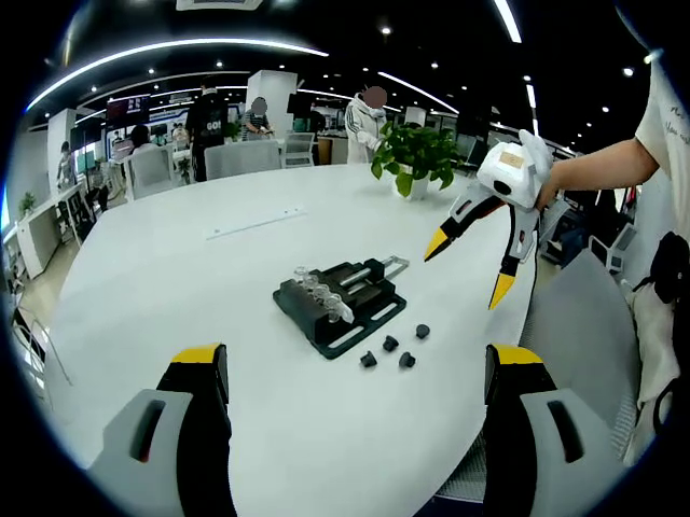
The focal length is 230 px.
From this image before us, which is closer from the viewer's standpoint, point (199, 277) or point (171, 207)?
point (199, 277)

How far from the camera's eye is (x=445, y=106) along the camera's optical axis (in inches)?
188.09

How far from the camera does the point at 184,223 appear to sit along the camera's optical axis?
50.9 cm

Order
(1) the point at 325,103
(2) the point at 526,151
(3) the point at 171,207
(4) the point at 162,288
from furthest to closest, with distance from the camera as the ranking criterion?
(1) the point at 325,103, (3) the point at 171,207, (4) the point at 162,288, (2) the point at 526,151

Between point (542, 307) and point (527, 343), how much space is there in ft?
0.302

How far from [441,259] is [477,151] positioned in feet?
6.093

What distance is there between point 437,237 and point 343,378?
0.213 m

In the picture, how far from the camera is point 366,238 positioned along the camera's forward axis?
1.727ft

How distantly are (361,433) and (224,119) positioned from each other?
110.56 inches

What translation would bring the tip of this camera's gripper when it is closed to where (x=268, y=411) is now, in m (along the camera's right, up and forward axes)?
(-0.088, -0.105, 0.058)

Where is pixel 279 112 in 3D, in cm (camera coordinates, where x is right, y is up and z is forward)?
(-167.5, 310.8, 430.2)

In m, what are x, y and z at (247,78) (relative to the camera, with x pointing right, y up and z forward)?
(-2.694, 4.350, 4.081)

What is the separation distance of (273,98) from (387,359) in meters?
5.588

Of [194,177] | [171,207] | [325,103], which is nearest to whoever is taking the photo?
[171,207]

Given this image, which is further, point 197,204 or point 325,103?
point 325,103

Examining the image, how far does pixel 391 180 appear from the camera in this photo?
114.5cm

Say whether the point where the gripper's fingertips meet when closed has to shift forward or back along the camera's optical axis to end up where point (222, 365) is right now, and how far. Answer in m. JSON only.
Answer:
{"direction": "back", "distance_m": 0.031}

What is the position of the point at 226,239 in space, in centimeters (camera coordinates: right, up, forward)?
(-28.8, 2.2, 46.0)

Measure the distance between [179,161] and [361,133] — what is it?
2.692 m

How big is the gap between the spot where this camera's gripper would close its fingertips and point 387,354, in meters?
0.163

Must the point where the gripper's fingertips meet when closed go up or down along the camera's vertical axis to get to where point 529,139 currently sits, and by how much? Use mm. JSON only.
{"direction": "up", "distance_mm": 172}

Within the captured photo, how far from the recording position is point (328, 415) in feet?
0.596

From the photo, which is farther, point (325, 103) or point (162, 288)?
point (325, 103)

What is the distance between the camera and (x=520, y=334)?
0.284 m

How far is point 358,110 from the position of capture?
161.3cm

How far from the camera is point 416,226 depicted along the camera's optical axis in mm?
619

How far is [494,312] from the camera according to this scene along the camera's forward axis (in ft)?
1.082
